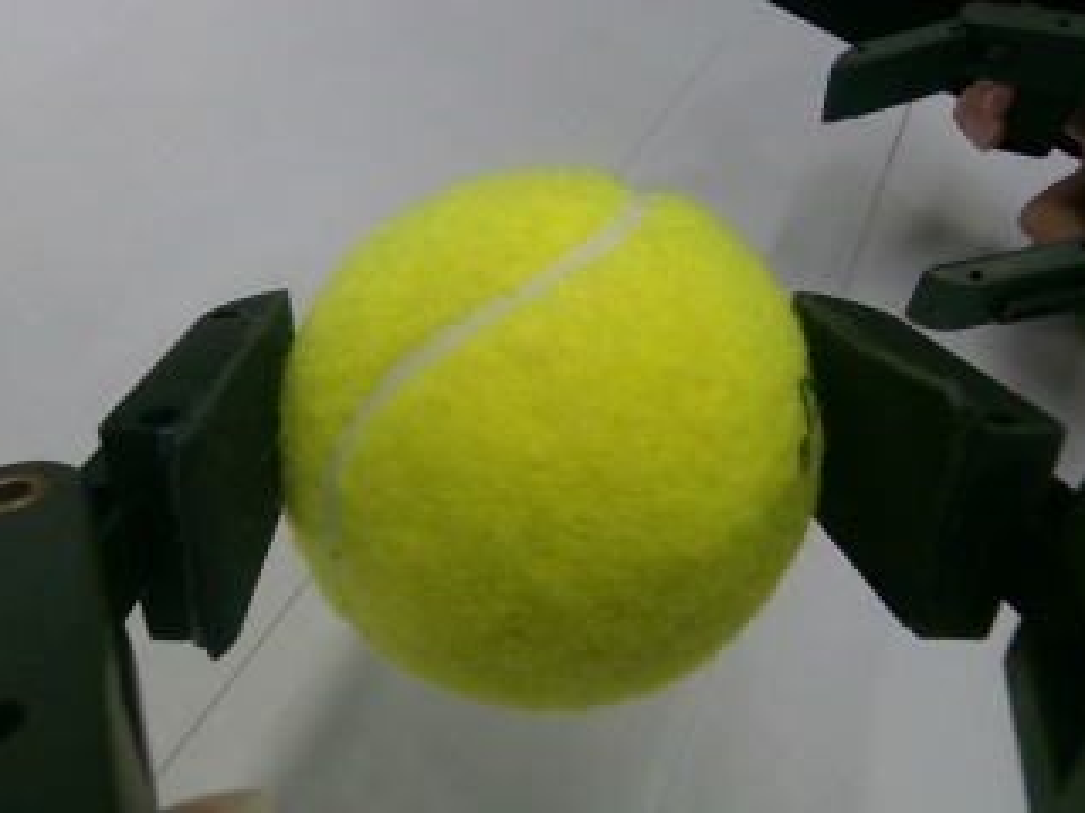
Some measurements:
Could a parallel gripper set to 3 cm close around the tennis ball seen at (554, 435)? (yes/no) no
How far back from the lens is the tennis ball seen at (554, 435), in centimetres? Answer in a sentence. The tennis ball seen at (554, 435) appears at a camera distance of 7.6 cm.
